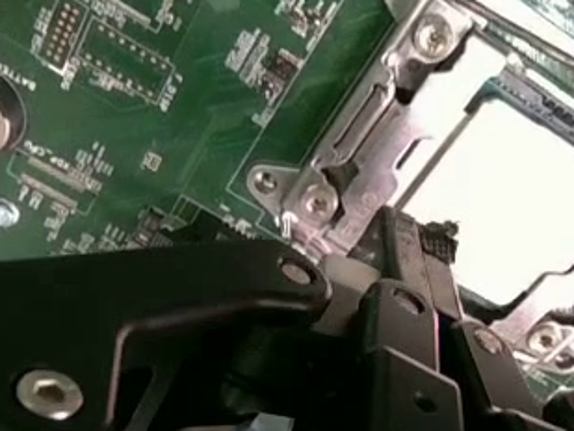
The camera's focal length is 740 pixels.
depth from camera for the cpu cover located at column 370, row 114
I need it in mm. Maybe 162 mm.
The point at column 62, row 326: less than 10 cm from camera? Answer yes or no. Yes
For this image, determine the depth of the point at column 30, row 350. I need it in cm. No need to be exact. I'd say 8 cm.
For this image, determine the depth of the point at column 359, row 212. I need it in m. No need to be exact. About 0.17 m from the camera.
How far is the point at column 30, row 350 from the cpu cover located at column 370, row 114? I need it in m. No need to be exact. Close to 0.10 m.
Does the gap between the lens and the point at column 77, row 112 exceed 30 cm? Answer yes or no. No
